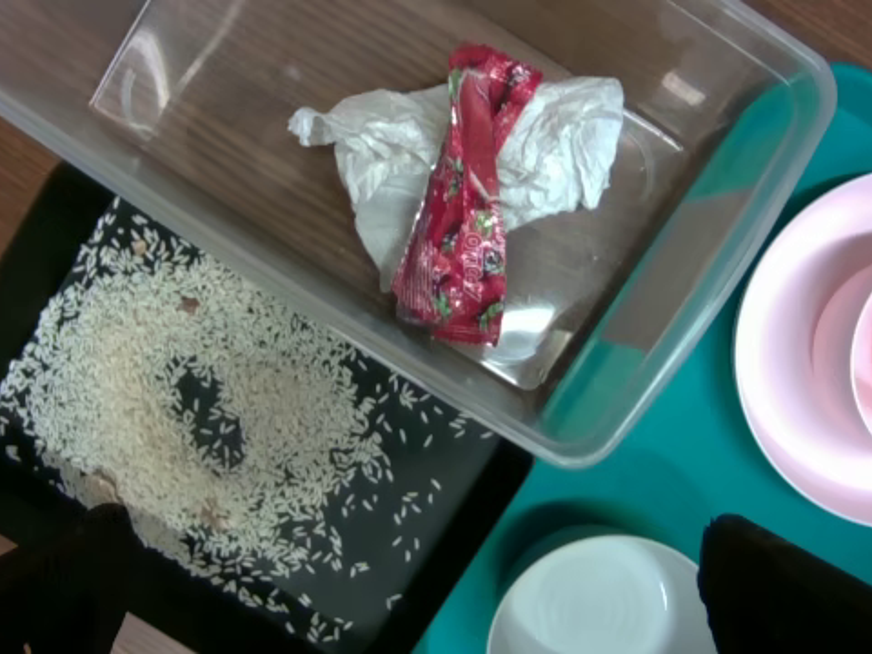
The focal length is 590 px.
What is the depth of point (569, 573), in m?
0.321
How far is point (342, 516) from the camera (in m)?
0.324
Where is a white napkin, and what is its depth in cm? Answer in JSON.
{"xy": [386, 128], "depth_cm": 26.0}
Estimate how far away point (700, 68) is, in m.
0.309
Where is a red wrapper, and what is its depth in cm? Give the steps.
Location: (449, 275)
Edge pixels: (441, 337), (488, 48)
Apparent size = sqrt((488 - 441)^2 + (337 - 48)^2) = 293 px
Physical size: about 13.2 cm
Depth = focal length * physical size / apparent size = 590 * 13.2 / 293 = 26.6 cm
